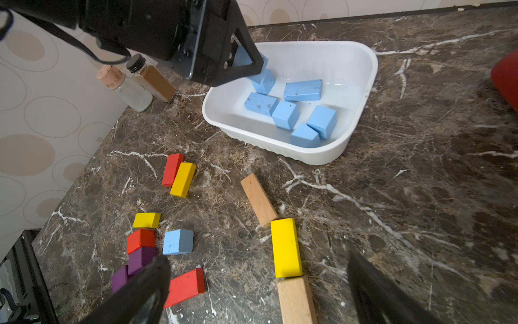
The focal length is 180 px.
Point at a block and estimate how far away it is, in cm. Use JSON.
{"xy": [286, 254], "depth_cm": 21.7}
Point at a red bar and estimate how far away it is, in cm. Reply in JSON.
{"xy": [187, 285], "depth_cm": 24.9}
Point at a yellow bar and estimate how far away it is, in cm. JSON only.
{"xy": [180, 187], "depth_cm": 32.6}
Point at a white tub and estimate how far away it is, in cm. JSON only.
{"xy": [342, 63], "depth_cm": 26.6}
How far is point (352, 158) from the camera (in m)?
0.247
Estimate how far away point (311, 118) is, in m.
0.258
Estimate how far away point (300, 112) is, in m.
0.305
